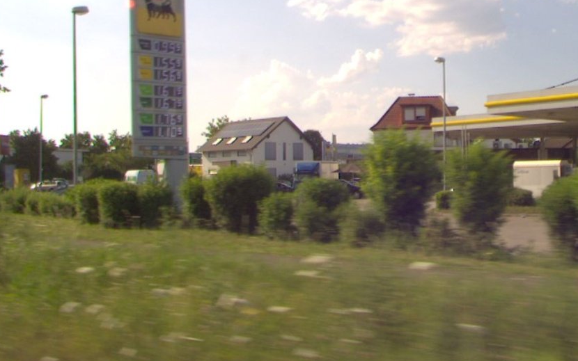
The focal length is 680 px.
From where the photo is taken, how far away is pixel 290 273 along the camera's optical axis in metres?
7.44

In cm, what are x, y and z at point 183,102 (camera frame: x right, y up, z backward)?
(-304, 224, -2098)

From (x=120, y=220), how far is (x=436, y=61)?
23.5m

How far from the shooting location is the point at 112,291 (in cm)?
698

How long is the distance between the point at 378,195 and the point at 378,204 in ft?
0.70

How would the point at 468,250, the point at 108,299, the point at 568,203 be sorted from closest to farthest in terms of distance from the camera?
the point at 108,299, the point at 568,203, the point at 468,250

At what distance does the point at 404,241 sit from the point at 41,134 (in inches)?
2695

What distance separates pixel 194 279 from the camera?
7.64 metres

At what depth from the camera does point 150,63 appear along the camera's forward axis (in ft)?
67.0

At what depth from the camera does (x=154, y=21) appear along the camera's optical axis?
805 inches

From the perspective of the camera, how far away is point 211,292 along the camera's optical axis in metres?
6.47

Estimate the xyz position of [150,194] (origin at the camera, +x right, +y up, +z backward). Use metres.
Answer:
(-3.60, -0.36, -19.07)

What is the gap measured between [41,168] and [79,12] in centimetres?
4988

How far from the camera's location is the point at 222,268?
26.2ft

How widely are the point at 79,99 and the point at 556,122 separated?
93.5ft

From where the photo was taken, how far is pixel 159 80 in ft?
67.5

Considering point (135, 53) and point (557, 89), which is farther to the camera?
point (557, 89)

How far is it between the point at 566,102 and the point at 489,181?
22646 millimetres

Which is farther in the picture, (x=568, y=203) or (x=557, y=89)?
(x=557, y=89)

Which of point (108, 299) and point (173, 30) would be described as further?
point (173, 30)

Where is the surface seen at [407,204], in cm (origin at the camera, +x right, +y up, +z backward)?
(236, -46, -1330)

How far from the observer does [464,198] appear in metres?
11.9

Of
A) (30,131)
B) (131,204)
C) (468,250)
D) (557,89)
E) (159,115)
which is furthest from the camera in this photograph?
(30,131)
